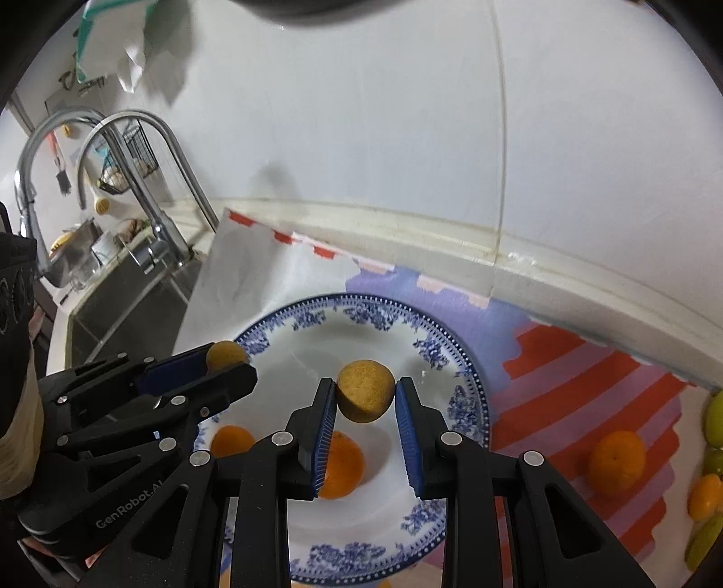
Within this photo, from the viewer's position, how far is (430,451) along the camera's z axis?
7.5 centimetres

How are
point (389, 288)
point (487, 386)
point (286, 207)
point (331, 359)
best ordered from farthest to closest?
point (286, 207) > point (389, 288) > point (331, 359) > point (487, 386)

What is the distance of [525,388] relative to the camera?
163 mm

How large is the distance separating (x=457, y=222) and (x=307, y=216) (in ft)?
0.527

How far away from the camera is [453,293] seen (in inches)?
8.48

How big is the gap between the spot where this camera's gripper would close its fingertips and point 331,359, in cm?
8.3

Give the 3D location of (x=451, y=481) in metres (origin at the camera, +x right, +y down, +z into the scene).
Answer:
(0.024, 0.047, 0.065)

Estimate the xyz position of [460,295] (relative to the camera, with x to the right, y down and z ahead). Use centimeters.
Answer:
(7.5, -1.3, 21.3)

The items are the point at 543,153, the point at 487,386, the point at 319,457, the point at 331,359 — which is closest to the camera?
the point at 319,457

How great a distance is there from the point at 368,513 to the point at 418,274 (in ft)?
0.605

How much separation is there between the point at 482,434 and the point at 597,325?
4.81 inches

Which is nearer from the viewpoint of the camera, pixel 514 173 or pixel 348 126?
pixel 514 173

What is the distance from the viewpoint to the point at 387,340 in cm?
20.6

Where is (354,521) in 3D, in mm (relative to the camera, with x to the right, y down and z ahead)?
(-6, 121, 128)

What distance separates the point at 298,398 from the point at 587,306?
222 millimetres

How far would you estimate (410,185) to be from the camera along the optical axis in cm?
19.6

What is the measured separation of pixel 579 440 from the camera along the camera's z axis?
12.7 cm

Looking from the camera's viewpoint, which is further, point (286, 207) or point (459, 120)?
point (286, 207)

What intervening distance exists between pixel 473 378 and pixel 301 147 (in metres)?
0.239

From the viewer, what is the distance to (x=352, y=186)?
8.99 inches

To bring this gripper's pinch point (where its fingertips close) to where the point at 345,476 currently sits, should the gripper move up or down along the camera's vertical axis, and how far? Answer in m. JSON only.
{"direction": "down", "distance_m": 0.048}

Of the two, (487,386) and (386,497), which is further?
(487,386)

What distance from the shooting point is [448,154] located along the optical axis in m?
0.159

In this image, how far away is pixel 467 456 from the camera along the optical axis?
6.9 cm

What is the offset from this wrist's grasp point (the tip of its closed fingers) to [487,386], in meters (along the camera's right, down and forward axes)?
(0.081, 0.015, 0.042)

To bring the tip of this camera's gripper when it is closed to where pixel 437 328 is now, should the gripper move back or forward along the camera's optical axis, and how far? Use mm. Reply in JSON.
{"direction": "forward", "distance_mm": 68}

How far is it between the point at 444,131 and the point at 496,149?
35mm
